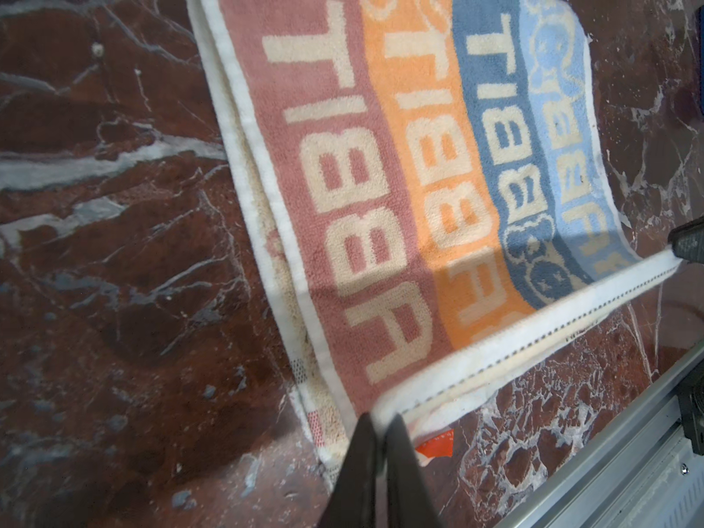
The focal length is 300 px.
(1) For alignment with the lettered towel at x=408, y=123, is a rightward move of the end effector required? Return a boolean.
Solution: True
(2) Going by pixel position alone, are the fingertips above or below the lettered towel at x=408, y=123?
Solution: In the 2D image, the fingertips are below the lettered towel at x=408, y=123.
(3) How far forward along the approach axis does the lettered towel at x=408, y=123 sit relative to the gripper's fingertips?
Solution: Measured along the approach axis, the fingertips are short of the lettered towel at x=408, y=123 by 12 cm.
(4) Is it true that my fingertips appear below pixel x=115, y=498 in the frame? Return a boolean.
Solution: False.
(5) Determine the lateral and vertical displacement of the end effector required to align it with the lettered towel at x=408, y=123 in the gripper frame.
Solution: In gripper coordinates, pointing the fingers straight at the lettered towel at x=408, y=123 calls for a shift of 2 cm to the right and 8 cm up.
